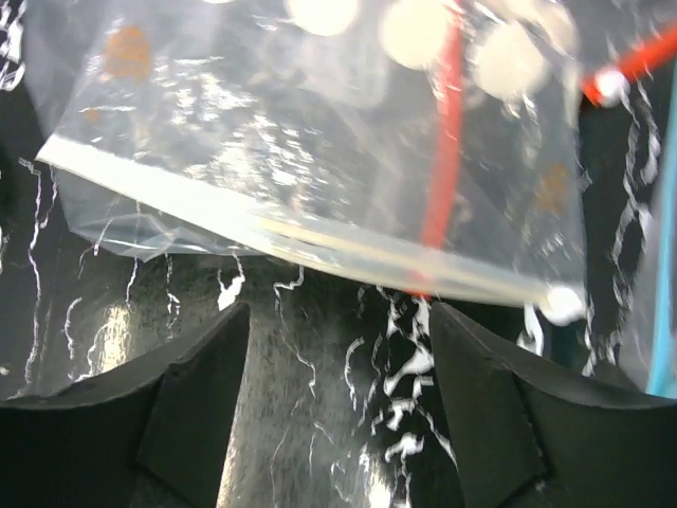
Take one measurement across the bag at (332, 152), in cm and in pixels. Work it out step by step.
Physical size ≈ 26.4 cm
Edges: (40, 152), (574, 152)
Apparent size = 574 − 40 = 534 px
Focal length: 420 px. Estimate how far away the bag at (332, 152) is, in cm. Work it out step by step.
Depth = focal length × physical size / apparent size = 420 × 26.4 / 534 = 20.8 cm
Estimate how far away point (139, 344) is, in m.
0.26
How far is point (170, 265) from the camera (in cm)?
26.5
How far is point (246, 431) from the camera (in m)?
0.25
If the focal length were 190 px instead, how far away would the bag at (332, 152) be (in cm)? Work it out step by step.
Depth = focal length × physical size / apparent size = 190 × 26.4 / 534 = 9.4 cm
